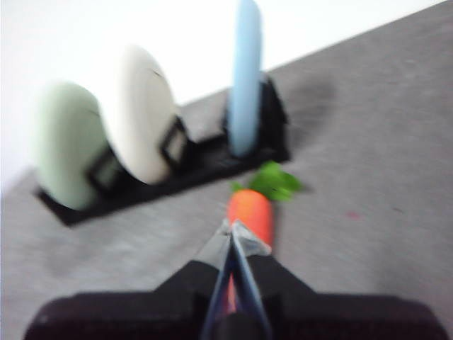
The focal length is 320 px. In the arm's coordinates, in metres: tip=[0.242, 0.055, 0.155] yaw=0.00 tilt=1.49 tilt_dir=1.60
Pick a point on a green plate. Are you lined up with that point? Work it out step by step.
Green plate: pixel (63, 142)
Going straight down, the gripper lands: below the picture
Offset right in the picture ≈ -0.241 m
Offset up in the picture ≈ 0.301 m
Picture right, in the arm's axes = (cos(yaw), sin(yaw)) = (cos(0.00), sin(0.00)) = (1.000, 0.000)
Picture up, in the arm's axes = (-sin(yaw), cos(yaw)) = (0.000, 1.000)
Move = offset right * picture right + offset up * picture up = -0.241 * (1.000, 0.000) + 0.301 * (0.000, 1.000) = (-0.241, 0.301) m
New position = tip + move = (0.242, 0.055) + (-0.241, 0.301) = (0.001, 0.356) m
Length of the move = sqrt((-0.241)^2 + 0.301^2) = 0.386 m
Lined up (within 0.02 m)? 0.386 >= 0.02, so no
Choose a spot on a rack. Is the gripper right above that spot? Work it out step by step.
Rack: pixel (165, 183)
Going straight down, the gripper lands: below the picture
Offset right in the picture ≈ -0.143 m
Offset up in the picture ≈ 0.300 m
Picture right, in the arm's axes = (cos(yaw), sin(yaw)) = (cos(0.00), sin(0.00)) = (1.000, 0.000)
Picture up, in the arm's axes = (-sin(yaw), cos(yaw)) = (0.000, 1.000)
Move = offset right * picture right + offset up * picture up = -0.143 * (1.000, 0.000) + 0.300 * (0.000, 1.000) = (-0.143, 0.300) m
New position = tip + move = (0.242, 0.055) + (-0.143, 0.300) = (0.099, 0.355) m
Length of the move = sqrt((-0.143)^2 + 0.300^2) = 0.332 m
Lined up (within 0.02 m)? 0.332 >= 0.02, so no
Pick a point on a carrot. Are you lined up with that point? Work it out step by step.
Carrot: pixel (252, 212)
Going straight down, the gripper lands: below the picture
Offset right in the picture ≈ -0.017 m
Offset up in the picture ≈ 0.156 m
Picture right, in the arm's axes = (cos(yaw), sin(yaw)) = (cos(0.00), sin(0.00)) = (1.000, 0.000)
Picture up, in the arm's axes = (-sin(yaw), cos(yaw)) = (0.000, 1.000)
Move = offset right * picture right + offset up * picture up = -0.017 * (1.000, 0.000) + 0.156 * (0.000, 1.000) = (-0.017, 0.156) m
New position = tip + move = (0.242, 0.055) + (-0.017, 0.156) = (0.225, 0.211) m
Length of the move = sqrt((-0.017)^2 + 0.156^2) = 0.157 m
Lined up (within 0.02 m)? 0.157 >= 0.02, so no
